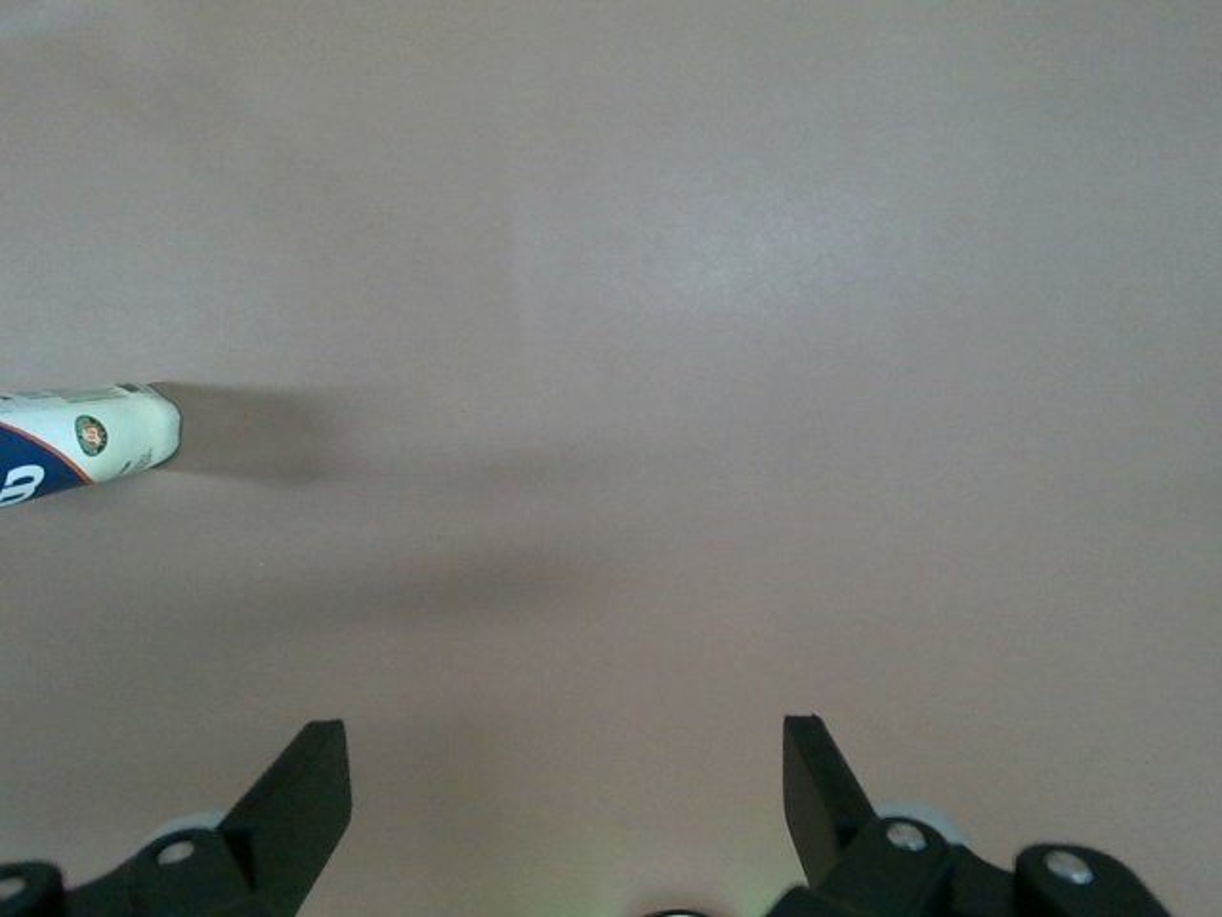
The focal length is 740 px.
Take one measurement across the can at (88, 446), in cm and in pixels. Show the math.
Actual size ≈ 6.8 cm
Edge pixels: (84, 389), (92, 482)
Size in pixels = √((92 − 84)² + (482 − 389)²) = 93 px
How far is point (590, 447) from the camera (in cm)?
63.0
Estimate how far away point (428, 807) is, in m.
0.688
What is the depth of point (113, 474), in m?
0.547
